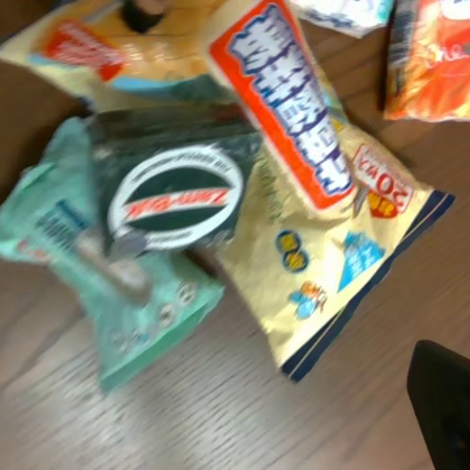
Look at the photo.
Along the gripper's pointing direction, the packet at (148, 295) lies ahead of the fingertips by 107mm.
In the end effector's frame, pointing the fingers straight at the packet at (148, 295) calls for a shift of 17mm to the left and 45mm down.
